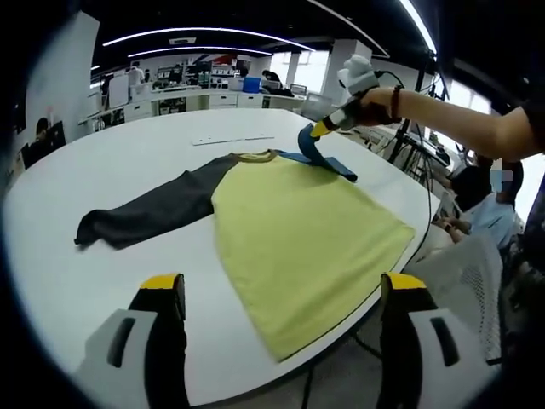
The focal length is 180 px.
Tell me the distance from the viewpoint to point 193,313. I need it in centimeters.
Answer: Looks like 15.2 centimeters.
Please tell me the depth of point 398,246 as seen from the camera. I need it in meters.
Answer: 0.281 meters.
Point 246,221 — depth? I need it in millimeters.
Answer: Depth: 274 millimeters.
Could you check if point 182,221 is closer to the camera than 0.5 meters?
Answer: Yes.
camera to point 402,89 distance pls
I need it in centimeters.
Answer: 21.1 centimeters.
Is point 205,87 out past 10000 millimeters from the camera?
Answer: No.
